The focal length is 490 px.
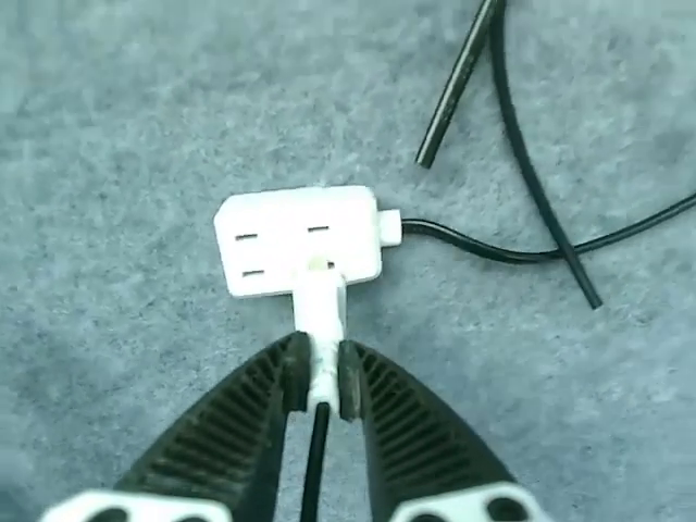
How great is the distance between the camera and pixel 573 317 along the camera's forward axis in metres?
0.180

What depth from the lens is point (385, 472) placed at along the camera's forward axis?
0.282ft

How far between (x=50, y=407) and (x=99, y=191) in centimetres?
9.7

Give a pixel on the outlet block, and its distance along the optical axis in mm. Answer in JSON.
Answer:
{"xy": [278, 243], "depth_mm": 142}

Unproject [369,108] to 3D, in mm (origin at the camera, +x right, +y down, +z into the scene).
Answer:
(2, -46, 148)

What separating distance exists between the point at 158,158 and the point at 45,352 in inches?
3.61

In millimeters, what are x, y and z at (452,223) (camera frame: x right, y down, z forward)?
(31, -13, 164)

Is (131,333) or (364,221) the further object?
(131,333)

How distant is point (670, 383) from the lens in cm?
19.3

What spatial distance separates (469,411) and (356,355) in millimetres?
94

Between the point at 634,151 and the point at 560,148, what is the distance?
2.3 cm

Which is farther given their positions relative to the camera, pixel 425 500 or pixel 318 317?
pixel 318 317

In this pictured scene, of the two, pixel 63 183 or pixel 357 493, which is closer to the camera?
pixel 63 183

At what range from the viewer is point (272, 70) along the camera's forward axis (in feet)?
0.472

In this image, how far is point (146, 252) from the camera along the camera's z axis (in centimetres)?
16.8

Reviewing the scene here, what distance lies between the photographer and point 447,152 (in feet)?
0.505

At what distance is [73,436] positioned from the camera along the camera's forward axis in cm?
20.2

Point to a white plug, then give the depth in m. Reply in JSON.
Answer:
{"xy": [321, 310], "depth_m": 0.139}

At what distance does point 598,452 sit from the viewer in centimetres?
20.8
